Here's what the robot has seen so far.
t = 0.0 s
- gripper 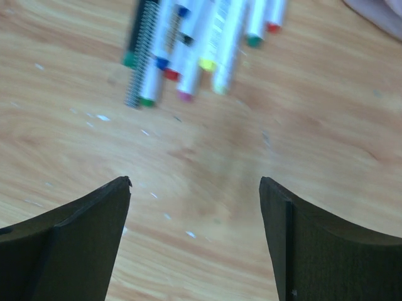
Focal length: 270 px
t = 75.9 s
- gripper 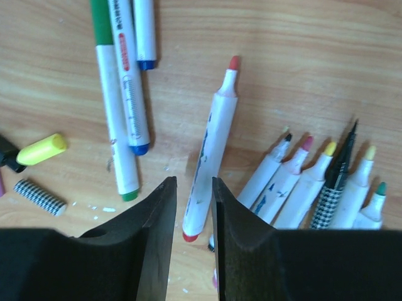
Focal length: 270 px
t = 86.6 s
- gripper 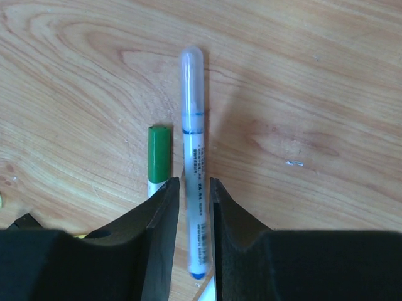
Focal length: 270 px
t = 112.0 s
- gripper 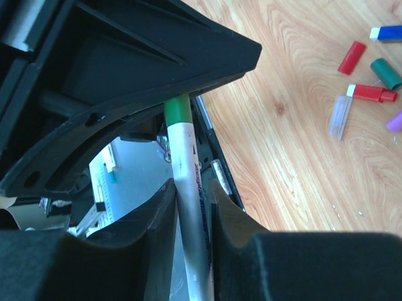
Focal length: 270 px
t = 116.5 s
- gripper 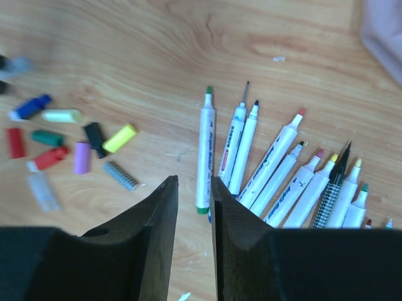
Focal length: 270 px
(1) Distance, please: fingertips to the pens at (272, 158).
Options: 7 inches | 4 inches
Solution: 4 inches
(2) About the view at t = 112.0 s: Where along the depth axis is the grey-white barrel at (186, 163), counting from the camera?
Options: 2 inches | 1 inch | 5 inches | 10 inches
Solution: 5 inches
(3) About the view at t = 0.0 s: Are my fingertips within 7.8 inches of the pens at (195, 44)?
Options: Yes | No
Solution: Yes
